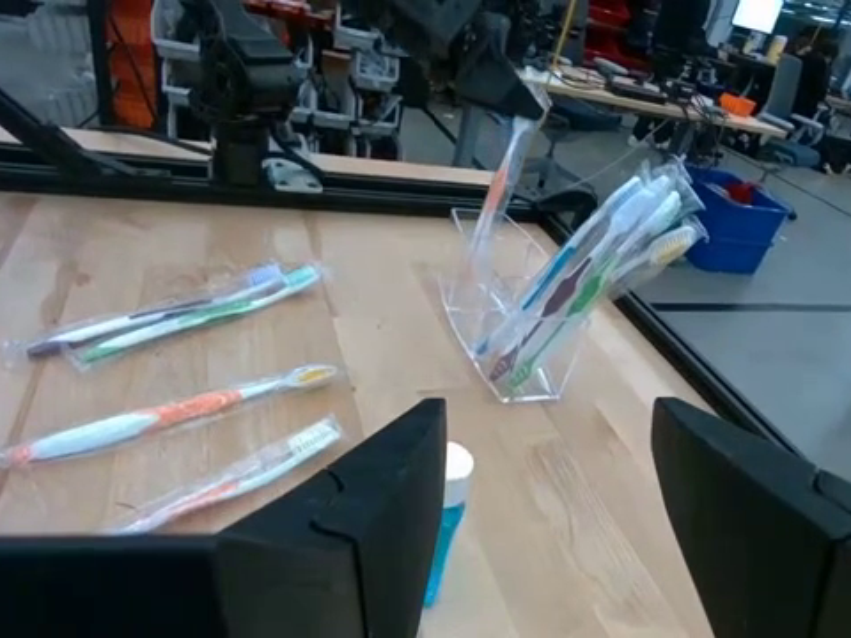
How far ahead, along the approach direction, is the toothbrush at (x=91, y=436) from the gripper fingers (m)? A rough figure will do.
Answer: 0.18m
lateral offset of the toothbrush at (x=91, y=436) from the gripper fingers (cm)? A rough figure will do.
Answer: left by 24cm
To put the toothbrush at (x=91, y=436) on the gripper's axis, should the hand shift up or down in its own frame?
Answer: down
